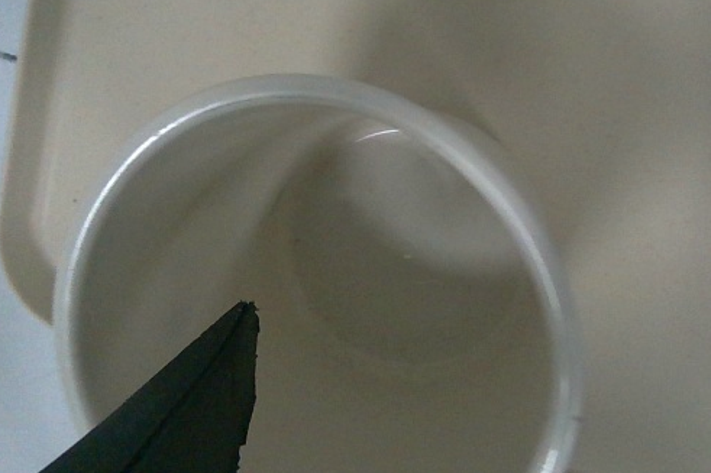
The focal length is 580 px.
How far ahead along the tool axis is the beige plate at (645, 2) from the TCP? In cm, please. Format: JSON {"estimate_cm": 8.8}
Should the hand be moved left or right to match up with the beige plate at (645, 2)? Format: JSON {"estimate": "right"}
